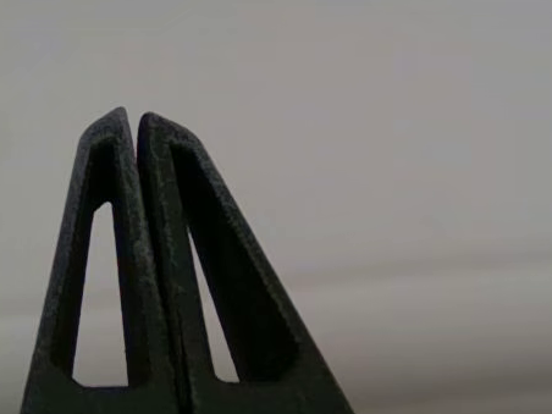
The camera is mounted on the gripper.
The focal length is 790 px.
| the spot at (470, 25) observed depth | 34.3 cm |
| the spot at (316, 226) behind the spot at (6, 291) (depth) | 4.0 cm |
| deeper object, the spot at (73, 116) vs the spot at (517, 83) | The spot at (517, 83) |
